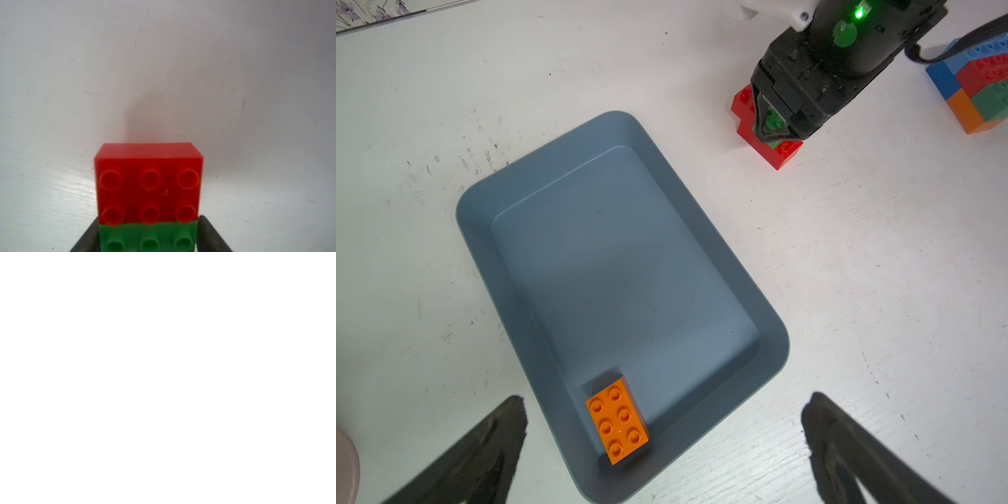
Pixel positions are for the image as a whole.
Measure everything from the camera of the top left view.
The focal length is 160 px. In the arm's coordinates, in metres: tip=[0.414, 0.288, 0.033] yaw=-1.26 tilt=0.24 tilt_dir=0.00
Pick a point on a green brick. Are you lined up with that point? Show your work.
Green brick: at (148, 249)
Spot straight below the gripper: (150, 224)
Gap right in the image ~ -0.003 m
Gap up in the image ~ 0.006 m, after correcting for the viewing angle (in raw pixels, the point is below the landing spot)
Image right, in the arm's axes = (cos(yaw), sin(yaw)) = (cos(-1.26), sin(-1.26)) = (0.306, -0.952)
Image up, in the arm's axes = (-sin(yaw), cos(yaw)) = (0.952, 0.306)
Move = gap right * image right + gap up * image up = -0.003 * (0.306, -0.952) + 0.006 * (0.952, 0.306) = (0.005, 0.005) m
Goal = tip + move = (0.414, 0.288) + (0.005, 0.005) = (0.419, 0.293) m
Distance to move = sqrt(0.005**2 + 0.005**2) = 0.007 m
Lined up (within 0.02 m)? 0.007 < 0.02, so yes
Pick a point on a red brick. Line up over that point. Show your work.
Red brick: at (149, 188)
Spot straight below the gripper: (150, 224)
Gap right in the image ~ -0.002 m
Gap up in the image ~ 0.035 m
Image right, in the arm's axes = (cos(yaw), sin(yaw)) = (cos(-1.26), sin(-1.26)) = (0.306, -0.952)
Image up, in the arm's axes = (-sin(yaw), cos(yaw)) = (0.952, 0.306)
Move = gap right * image right + gap up * image up = -0.002 * (0.306, -0.952) + 0.035 * (0.952, 0.306) = (0.033, 0.013) m
Goal = tip + move = (0.414, 0.288) + (0.033, 0.013) = (0.447, 0.301) m
Distance to move = sqrt(0.033**2 + 0.013**2) = 0.035 m
Lined up to begin with (within 0.02 m)? 0.035 >= 0.02, so no
